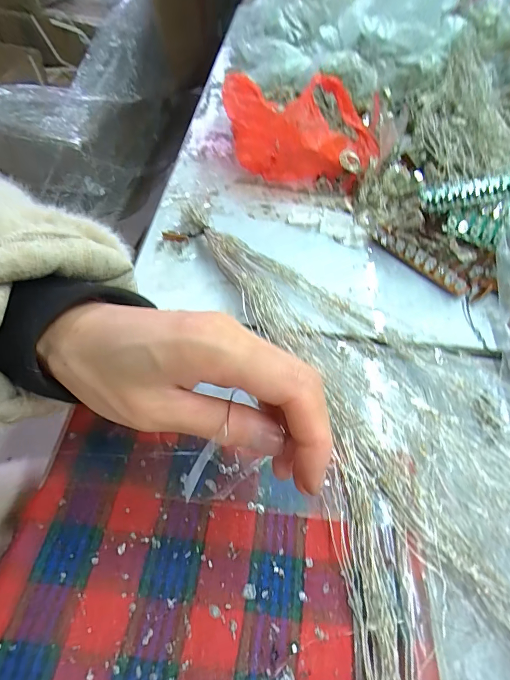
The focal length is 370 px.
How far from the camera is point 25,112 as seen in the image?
4.156 feet

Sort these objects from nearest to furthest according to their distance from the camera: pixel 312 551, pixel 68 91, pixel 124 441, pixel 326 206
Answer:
pixel 312 551
pixel 124 441
pixel 326 206
pixel 68 91

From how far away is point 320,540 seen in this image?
7.37 inches

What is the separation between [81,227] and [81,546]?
0.158 metres

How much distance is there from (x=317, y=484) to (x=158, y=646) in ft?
0.342

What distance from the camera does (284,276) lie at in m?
0.279

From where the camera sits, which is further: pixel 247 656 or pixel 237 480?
pixel 237 480

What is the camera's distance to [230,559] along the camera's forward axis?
0.180 metres

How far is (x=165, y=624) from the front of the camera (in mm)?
163

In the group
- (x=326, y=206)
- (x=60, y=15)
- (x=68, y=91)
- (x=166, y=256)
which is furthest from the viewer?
(x=60, y=15)

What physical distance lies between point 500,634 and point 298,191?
350 millimetres

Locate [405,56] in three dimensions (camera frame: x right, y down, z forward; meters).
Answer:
(0.167, -0.315, 0.408)

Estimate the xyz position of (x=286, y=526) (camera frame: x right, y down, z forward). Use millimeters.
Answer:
(16, 96, 190)

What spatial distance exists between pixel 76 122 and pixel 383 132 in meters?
1.393

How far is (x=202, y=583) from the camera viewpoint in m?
0.173

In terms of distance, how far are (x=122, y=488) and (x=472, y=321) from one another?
0.265 metres

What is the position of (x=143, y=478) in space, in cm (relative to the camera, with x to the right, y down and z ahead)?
(-6.0, 7.5, 19.9)

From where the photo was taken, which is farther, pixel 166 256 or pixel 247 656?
pixel 166 256

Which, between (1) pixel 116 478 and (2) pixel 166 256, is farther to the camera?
(2) pixel 166 256

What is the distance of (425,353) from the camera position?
26.0 cm

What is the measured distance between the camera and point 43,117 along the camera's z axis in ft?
4.240

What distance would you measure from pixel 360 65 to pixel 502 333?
34.3 centimetres

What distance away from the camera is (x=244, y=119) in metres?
0.337
